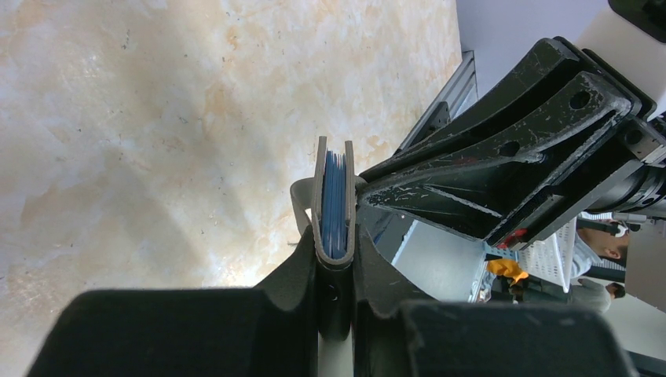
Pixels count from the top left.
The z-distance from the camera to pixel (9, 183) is 151 millimeters.
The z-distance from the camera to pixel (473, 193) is 187 millimeters.
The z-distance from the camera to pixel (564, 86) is 161 millimeters.
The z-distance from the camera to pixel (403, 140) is 479 millimeters.
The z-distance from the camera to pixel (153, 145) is 201 millimeters.
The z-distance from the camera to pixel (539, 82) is 159 millimeters.
